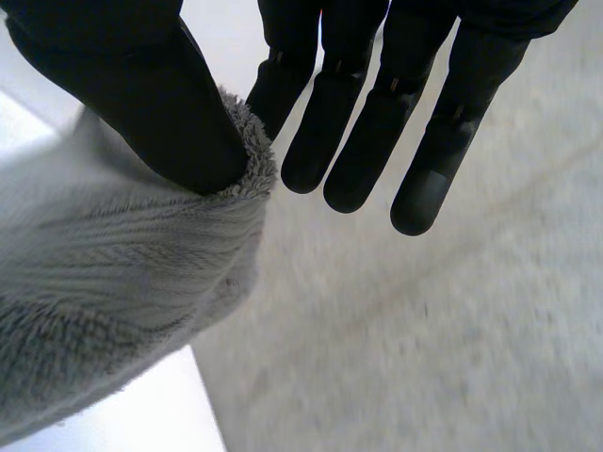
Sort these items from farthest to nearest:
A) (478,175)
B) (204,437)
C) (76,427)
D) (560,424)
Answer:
(478,175) → (204,437) → (560,424) → (76,427)

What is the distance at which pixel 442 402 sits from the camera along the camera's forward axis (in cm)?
57.3

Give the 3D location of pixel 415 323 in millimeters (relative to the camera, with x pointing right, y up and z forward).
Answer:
(202, -173, 636)

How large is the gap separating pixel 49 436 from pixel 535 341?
0.649 m

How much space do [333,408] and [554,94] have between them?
2.412 ft

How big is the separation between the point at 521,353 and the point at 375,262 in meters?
0.273

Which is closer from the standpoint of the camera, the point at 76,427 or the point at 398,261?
the point at 76,427

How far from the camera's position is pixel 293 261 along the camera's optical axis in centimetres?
76.3

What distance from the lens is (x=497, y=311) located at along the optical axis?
0.603 m

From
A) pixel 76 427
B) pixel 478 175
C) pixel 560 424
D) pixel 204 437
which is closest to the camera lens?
pixel 76 427

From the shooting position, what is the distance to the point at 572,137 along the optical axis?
0.685 metres

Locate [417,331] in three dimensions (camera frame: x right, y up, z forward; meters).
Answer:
(0.203, -0.185, 0.629)

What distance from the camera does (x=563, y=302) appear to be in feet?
1.898

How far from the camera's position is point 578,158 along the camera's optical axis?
0.666 m

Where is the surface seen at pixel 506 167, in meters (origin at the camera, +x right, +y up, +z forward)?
(0.397, 0.107, 0.703)

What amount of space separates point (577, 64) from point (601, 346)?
555mm

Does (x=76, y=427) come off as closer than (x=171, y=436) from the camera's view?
Yes

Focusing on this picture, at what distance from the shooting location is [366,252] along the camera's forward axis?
71.9 centimetres

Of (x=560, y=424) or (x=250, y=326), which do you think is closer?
(x=560, y=424)

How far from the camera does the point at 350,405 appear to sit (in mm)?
613

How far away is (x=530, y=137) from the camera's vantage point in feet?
2.337

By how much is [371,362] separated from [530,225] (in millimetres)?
365

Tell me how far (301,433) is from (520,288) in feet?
1.433
